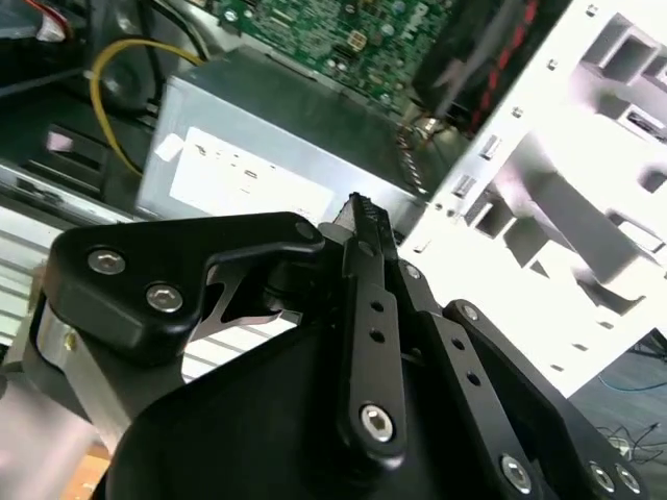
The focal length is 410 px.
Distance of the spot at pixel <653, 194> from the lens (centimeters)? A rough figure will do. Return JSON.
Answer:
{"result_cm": 36}
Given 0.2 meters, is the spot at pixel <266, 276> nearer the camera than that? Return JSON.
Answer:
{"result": true}
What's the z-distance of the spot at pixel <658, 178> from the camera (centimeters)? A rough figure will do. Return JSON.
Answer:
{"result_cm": 36}
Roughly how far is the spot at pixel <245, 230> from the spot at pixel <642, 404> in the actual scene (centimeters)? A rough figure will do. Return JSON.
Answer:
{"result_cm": 231}
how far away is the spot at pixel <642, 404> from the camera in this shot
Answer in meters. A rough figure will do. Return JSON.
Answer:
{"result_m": 1.80}
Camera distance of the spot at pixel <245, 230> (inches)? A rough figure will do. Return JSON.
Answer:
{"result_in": 4}
